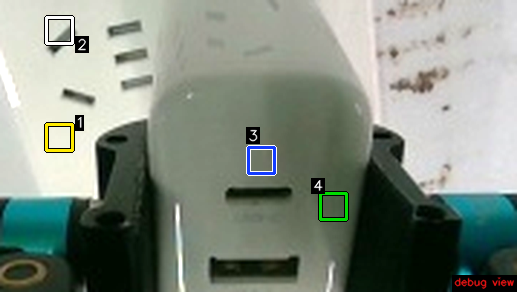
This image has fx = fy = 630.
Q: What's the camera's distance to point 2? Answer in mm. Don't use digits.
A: one hundred thirty-six millimetres
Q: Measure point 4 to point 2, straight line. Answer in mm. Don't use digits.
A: seventy-seven millimetres
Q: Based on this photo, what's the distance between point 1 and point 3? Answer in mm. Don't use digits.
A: seventy-four millimetres
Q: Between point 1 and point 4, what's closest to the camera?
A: point 4
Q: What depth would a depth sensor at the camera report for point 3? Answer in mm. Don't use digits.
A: ninety millimetres
